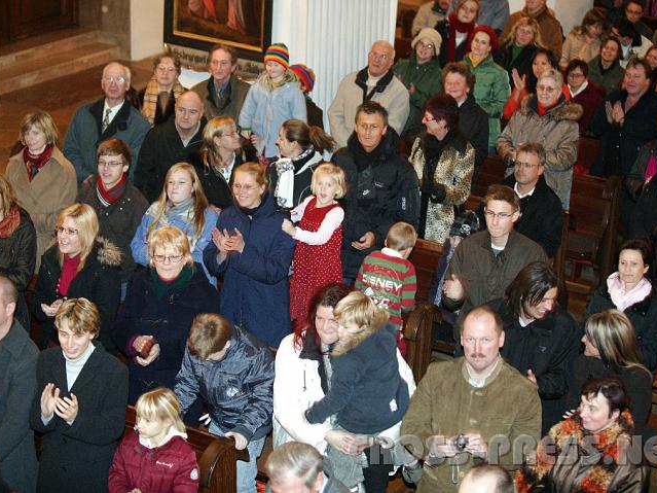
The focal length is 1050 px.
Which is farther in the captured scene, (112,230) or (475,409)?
(112,230)

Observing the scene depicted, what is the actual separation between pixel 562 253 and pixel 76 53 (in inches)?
332

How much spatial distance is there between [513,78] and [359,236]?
362 cm

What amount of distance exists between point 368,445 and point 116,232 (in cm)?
254

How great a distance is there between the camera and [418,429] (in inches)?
200

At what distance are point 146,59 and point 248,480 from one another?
9435 mm

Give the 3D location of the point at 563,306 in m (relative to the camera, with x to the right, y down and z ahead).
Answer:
(1.47, 0.37, 6.57)

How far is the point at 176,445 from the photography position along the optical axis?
4.98m

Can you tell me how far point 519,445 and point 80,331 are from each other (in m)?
2.23

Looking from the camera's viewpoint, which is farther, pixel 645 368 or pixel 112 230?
pixel 112 230

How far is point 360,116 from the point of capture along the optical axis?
7.06 m

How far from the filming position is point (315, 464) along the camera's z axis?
173 inches

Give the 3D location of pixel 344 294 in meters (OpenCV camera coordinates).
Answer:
(0.08, 0.24, 5.22)

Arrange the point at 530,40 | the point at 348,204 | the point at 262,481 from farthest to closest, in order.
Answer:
the point at 530,40
the point at 348,204
the point at 262,481

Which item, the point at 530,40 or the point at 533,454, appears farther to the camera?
the point at 530,40

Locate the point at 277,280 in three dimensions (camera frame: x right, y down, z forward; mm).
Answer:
(-312, 206, 6380)

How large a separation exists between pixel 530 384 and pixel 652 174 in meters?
3.63

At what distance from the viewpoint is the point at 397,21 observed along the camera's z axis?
44.7 ft

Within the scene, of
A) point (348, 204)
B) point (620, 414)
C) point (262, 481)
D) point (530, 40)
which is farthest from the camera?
point (530, 40)

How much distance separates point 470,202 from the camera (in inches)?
321

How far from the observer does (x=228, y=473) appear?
16.5 ft

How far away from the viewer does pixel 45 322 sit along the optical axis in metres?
6.46

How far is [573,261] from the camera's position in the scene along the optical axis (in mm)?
9307
